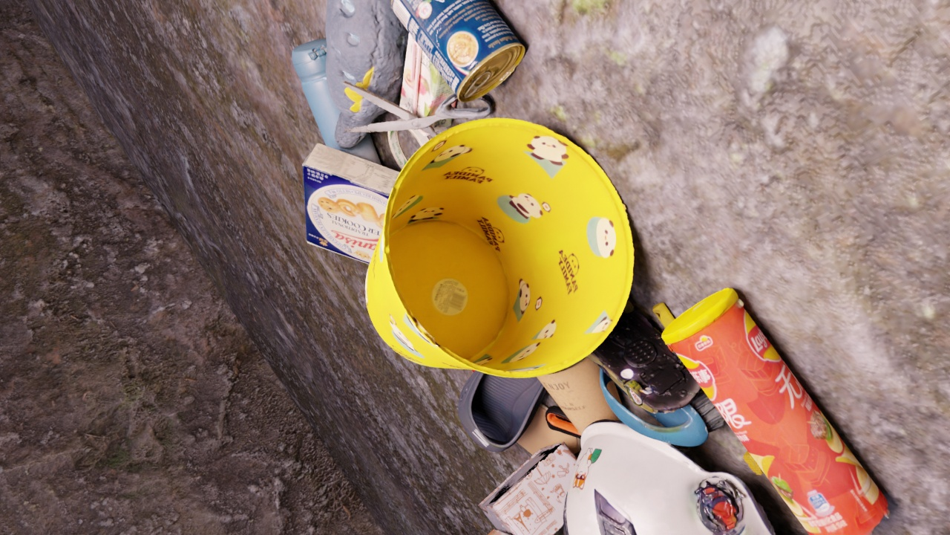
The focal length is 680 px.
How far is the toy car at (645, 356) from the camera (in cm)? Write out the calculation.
Edge pixels: (615, 325), (688, 404)
Physical size across the view ≈ 10.4 cm
Size in the image = sqrt((688 - 615)^2 + (404 - 325)^2) = 108 px
Distance from the camera = focal length * physical size / size in the image = 680 * 10.4 / 108 = 65.5 cm
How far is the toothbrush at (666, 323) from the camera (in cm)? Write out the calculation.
Edge pixels: (730, 288), (755, 473)
Physical size across the view ≈ 17.9 cm
Size in the image = sqrt((755 - 730)^2 + (473 - 288)^2) = 187 px
Distance from the camera = focal length * physical size / size in the image = 680 * 17.9 / 187 = 65.1 cm
